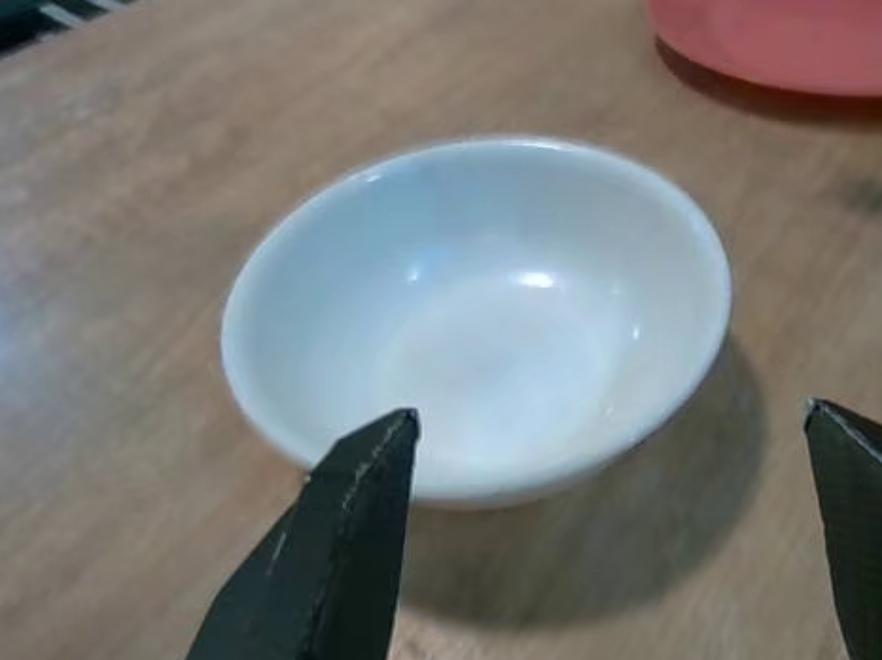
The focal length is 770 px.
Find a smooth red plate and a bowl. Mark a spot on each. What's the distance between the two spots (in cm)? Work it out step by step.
Smooth red plate: pixel (837, 12), depth ≈ 44.5 cm
Bowl: pixel (527, 290), depth ≈ 28.6 cm
Difference in the image plane ≈ 24.3 cm
Depth difference = 44.5 - 28.6 = 15.9 cm
Straight-line distance = sqrt(difference in the image plane^2 + depth difference^2) = sqrt(24.3^2 + 15.9^2) = 29.0 cm
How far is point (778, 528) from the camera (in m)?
0.217
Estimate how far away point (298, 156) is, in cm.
38.5
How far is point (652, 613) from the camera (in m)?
0.202
